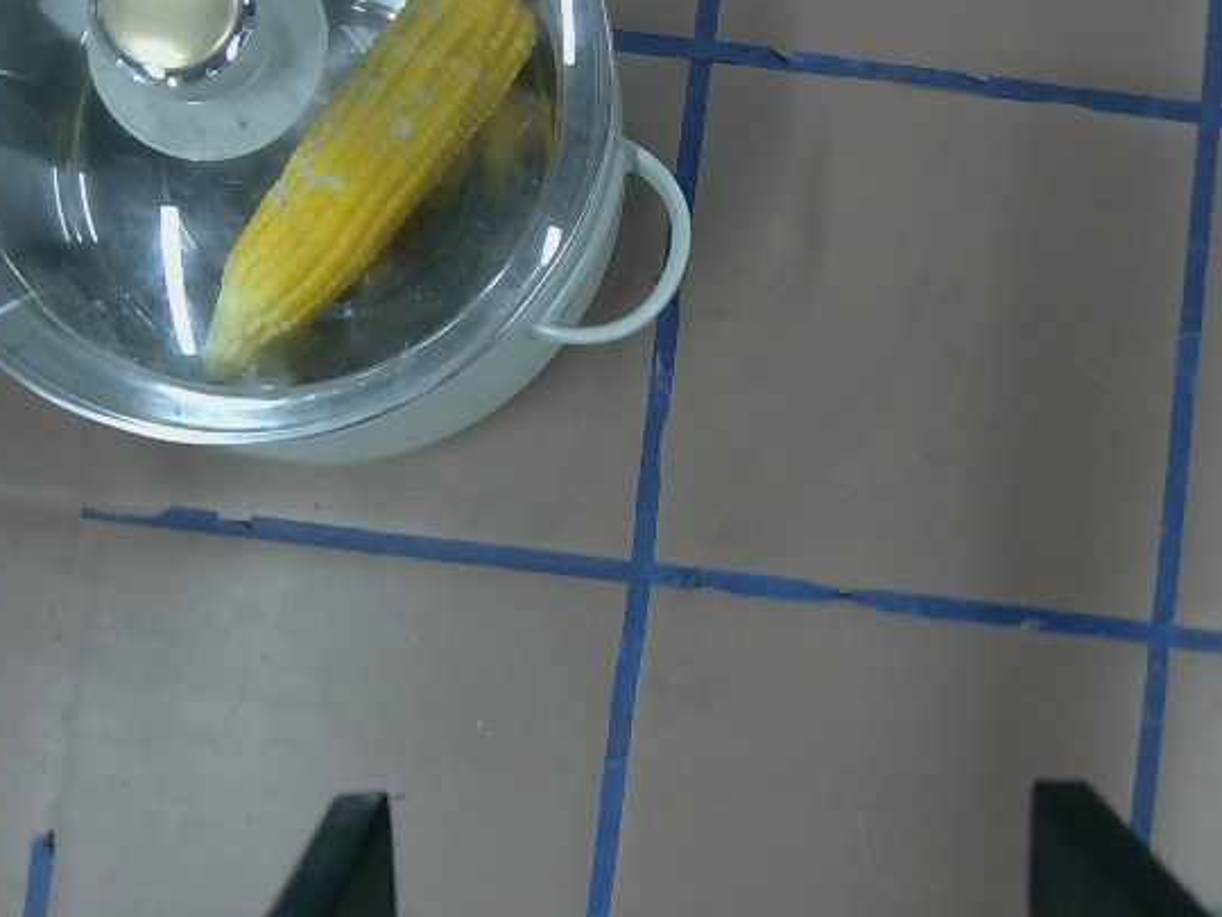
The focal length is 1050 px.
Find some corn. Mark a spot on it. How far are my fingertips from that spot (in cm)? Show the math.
Where the fingertips would meet: pixel (704, 809), depth ≈ 16.0 cm
Corn: pixel (433, 78), depth ≈ 37.6 cm
Ahead = object depth - fingertip depth = 37.6 - 16.0 = 21.6 cm
Right of the fingertips ≈ -8.1 cm
Down from the fingertips ≈ -18.4 cm
Straight-line distance = √(ahead² + right² + down²) = √(21.6² + (-8.1)² + (-18.4)²) = 29.5 cm
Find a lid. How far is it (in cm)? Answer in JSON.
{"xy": [75, 204], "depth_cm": 39.7}
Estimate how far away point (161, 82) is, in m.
0.281
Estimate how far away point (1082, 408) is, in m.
0.475
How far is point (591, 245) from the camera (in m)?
0.358
